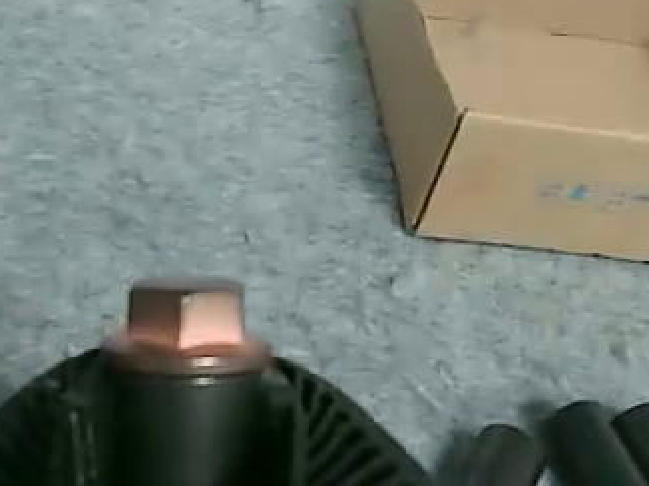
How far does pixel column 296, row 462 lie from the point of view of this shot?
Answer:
10.3 cm
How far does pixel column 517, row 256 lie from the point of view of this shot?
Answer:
32.0 cm
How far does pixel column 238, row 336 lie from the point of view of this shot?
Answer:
11.2 cm
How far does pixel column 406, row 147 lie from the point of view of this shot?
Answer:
32.4 cm
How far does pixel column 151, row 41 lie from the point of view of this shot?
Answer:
36.6 cm
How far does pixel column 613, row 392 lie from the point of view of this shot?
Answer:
28.5 cm
